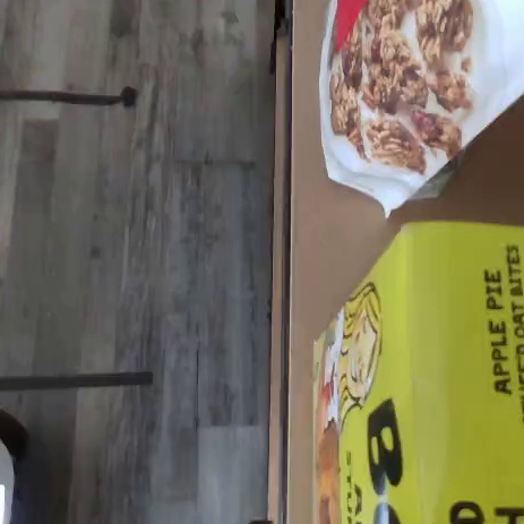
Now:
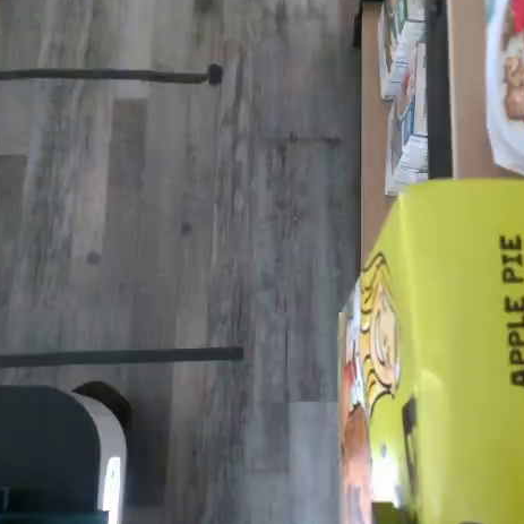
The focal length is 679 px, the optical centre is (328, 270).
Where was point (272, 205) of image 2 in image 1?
[185, 228]
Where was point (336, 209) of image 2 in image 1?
[251, 232]
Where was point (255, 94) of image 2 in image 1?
[170, 117]
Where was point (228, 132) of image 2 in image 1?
[141, 154]
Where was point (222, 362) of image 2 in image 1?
[129, 388]
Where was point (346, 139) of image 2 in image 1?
[262, 163]
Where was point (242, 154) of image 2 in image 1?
[156, 176]
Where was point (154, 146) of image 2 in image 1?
[64, 167]
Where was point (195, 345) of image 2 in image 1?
[101, 371]
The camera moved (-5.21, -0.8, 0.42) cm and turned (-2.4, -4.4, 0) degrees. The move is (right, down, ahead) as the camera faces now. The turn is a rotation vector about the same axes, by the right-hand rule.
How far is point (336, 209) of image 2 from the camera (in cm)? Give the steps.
In image 1: (251, 232)
Lens distortion: small
Corrected for the turn = (251, 232) rotated by (2.4, 4.4, 0) degrees = (303, 204)
Shift in x = 303 - 336 = -33 px
Pixels from centre = 303 - 328 = -25 px
Depth = (focal length · move right - pixels from centre · move ahead) / shift = (679 · (-5.21) - (-25) · 0.42) / (-33) = (-3537.59 - (-10.5)) / (-33) = -3527.09 / (-33) = 106.9 cm
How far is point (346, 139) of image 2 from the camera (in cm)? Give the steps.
In image 1: (262, 163)
Lens distortion: small
Corrected for the turn = (262, 163) rotated by (2.4, 4.4, 0) degrees = (314, 134)
Shift in x = 314 - 346 = -32 px
Pixels from centre = 314 - 328 = -14 px
Depth = (focal length · move right - pixels from centre · move ahead) / shift = (679 · (-5.21) - (-14) · 0.42) / (-32) = (-3537.59 - (-5.88)) / (-32) = -3531.71 / (-32) = 110.4 cm
